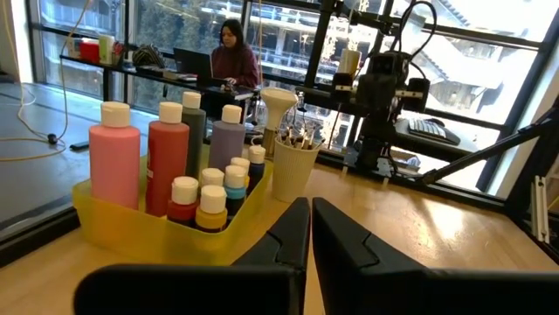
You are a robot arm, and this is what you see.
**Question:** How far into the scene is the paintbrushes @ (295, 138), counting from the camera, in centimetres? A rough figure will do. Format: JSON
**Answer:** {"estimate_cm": 50}

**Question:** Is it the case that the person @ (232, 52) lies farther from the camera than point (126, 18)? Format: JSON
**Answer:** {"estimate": false}

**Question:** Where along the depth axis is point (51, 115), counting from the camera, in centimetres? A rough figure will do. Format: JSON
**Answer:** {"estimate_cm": 314}

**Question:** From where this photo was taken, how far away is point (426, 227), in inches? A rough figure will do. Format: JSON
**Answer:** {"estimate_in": 21}

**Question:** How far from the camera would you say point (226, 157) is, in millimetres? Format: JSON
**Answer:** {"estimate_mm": 424}

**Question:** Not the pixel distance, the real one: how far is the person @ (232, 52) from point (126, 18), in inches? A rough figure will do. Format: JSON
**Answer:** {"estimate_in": 83}

